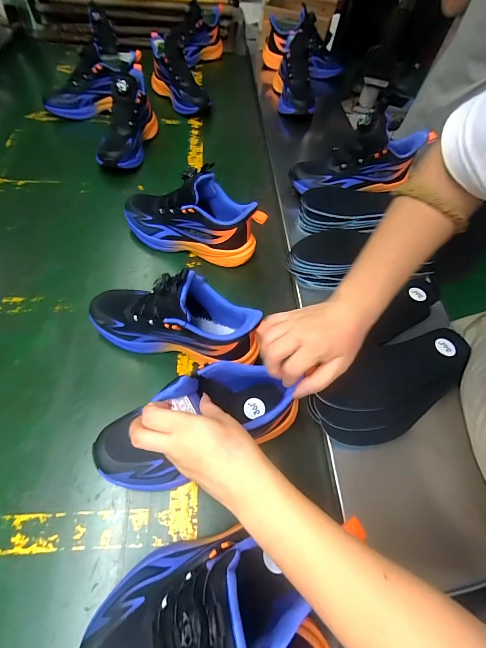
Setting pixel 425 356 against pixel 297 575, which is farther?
pixel 425 356

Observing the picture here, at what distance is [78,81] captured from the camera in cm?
75.1

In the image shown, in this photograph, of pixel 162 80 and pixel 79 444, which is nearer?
pixel 79 444

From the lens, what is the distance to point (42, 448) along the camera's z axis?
0.37 metres

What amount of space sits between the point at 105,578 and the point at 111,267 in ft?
1.41

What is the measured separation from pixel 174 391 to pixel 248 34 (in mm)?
1609

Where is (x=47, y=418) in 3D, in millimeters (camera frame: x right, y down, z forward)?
(-261, 126, 392)

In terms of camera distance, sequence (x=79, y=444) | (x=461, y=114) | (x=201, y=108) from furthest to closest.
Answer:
(x=201, y=108) > (x=79, y=444) > (x=461, y=114)

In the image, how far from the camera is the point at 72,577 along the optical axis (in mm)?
314

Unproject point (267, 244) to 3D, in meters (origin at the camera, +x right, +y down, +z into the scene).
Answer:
(0.043, -0.152, 0.589)

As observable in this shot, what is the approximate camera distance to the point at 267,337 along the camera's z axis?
320 millimetres

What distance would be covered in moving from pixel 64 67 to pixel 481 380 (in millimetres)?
1407

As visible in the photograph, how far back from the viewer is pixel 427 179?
288mm

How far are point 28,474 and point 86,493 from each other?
0.08 meters

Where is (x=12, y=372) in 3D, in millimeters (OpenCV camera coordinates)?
(-332, 69, 418)

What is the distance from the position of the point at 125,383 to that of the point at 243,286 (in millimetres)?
261

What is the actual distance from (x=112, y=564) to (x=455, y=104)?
975 mm

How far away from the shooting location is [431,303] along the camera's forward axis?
0.51m

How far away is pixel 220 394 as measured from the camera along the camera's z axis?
39.4 centimetres

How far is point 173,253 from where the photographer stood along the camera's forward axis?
556 millimetres

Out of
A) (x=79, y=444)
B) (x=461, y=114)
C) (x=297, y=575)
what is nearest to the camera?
(x=297, y=575)

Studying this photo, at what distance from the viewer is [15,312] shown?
464 mm

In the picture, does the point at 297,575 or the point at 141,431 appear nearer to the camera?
the point at 297,575
